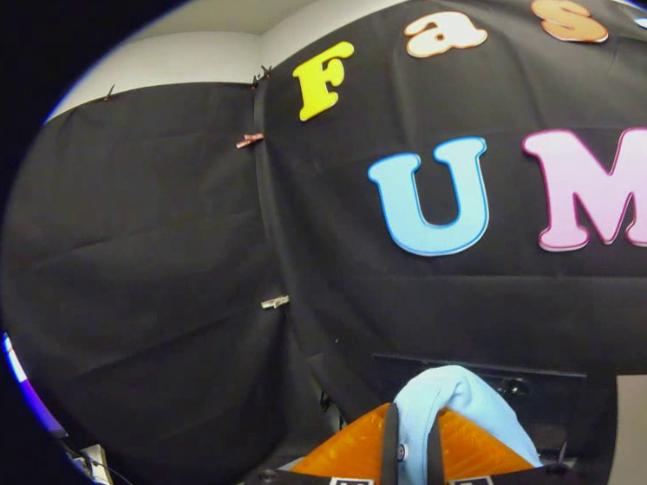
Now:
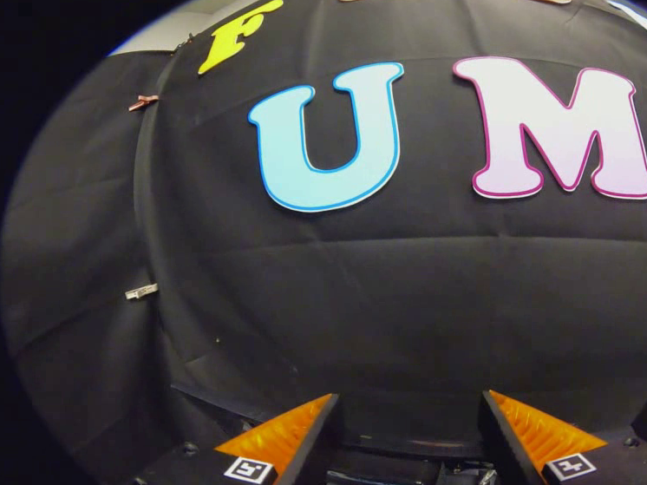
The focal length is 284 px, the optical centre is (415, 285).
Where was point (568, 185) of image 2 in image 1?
[607, 239]
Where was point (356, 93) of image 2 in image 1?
[453, 165]
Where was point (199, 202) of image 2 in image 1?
[330, 238]
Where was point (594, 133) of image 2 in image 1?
[630, 194]
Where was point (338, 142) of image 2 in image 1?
[444, 205]
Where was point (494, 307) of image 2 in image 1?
[553, 325]
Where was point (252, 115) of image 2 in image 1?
[371, 174]
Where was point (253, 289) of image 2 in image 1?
[379, 305]
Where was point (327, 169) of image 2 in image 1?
[437, 225]
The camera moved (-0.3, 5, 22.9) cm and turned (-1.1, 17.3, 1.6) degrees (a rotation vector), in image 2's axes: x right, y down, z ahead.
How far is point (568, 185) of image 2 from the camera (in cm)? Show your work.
Same point in image 1: (607, 239)
Lens distortion: too large to triangulate
Estimated depth ~ 39.1 cm
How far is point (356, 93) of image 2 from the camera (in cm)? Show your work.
Same point in image 1: (453, 165)
Lens distortion: too large to triangulate
Estimated depth ~ 38.3 cm
